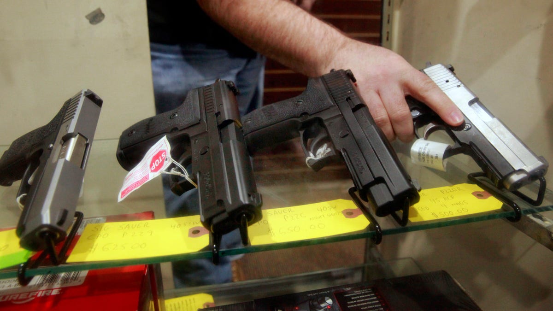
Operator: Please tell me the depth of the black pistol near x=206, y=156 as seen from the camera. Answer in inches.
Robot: It's roughly 17.2 inches from the lens.
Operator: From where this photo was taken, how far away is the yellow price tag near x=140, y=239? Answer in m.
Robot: The depth is 0.386 metres.
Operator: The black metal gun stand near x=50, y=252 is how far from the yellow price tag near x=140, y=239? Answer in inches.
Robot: About 2.8 inches, straight-line.
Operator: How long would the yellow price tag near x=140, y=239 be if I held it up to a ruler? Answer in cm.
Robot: Best guess, 11.8 centimetres.
